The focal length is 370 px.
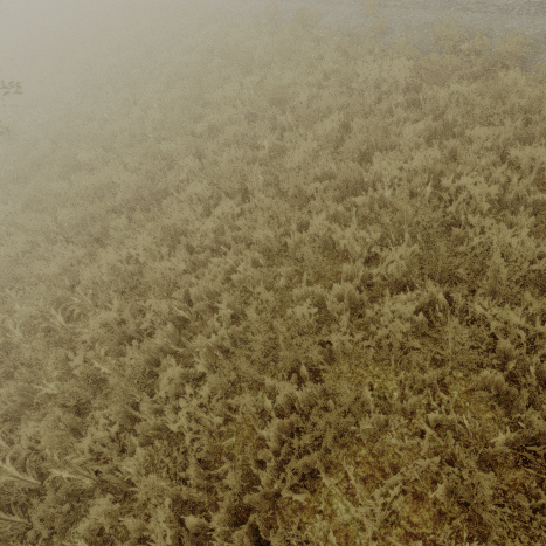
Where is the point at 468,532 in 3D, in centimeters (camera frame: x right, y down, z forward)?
(150, 199, 301)

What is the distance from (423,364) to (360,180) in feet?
9.12

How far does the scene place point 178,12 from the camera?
16.7 m

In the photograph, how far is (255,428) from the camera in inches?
145

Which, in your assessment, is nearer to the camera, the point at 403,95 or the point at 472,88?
the point at 472,88

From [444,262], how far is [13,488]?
529 cm

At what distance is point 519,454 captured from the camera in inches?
127

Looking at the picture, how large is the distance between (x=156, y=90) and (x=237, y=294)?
855cm

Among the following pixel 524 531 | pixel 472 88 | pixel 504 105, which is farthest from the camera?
pixel 472 88

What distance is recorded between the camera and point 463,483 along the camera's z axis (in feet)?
9.44

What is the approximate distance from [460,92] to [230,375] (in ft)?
18.6

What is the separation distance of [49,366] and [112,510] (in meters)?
1.96

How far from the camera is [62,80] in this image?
14.3 meters

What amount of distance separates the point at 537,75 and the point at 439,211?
140 inches

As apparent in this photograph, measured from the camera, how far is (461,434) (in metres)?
3.42

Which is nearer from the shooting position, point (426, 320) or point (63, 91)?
point (426, 320)

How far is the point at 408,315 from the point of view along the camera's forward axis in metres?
3.93

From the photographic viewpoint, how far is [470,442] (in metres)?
3.37

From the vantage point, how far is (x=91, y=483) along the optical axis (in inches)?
157

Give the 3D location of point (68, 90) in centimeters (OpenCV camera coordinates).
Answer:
(-797, -712, 1411)

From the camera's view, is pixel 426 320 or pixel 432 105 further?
pixel 432 105

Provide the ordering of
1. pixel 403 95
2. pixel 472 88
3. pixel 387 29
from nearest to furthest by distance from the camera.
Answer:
pixel 472 88 → pixel 403 95 → pixel 387 29

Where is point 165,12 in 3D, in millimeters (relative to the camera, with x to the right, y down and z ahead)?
(-4905, -11902, 16395)
